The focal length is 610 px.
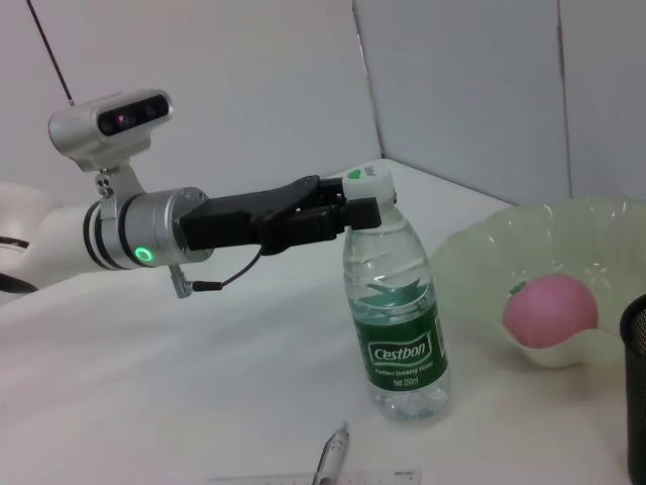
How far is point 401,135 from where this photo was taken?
91.7 cm

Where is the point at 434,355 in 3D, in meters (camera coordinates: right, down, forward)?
(0.070, 0.074, 0.409)

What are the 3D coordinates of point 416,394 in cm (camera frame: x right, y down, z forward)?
(5.8, 10.2, 41.6)

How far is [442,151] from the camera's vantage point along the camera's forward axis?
2.694 feet

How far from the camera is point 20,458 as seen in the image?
51.3 cm

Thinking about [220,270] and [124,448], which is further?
[220,270]

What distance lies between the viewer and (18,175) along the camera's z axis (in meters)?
0.805

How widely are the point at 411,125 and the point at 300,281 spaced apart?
1.071ft

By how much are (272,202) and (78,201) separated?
0.545m

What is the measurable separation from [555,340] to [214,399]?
280 mm

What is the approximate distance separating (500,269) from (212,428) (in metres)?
0.286

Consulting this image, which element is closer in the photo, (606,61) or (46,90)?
(606,61)

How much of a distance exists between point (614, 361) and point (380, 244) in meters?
0.185

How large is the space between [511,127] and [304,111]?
1.159ft

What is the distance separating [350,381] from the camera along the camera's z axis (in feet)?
1.644

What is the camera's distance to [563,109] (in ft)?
1.922

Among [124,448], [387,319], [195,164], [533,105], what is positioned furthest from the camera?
[195,164]

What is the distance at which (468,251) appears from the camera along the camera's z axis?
0.552 meters

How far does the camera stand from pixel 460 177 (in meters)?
0.805

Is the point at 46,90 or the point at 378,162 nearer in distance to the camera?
the point at 46,90

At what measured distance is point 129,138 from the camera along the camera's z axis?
0.421 meters

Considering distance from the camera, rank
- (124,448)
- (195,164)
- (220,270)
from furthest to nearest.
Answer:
(195,164) > (220,270) > (124,448)

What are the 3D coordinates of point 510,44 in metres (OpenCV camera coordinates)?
(0.181, -0.200, 0.618)
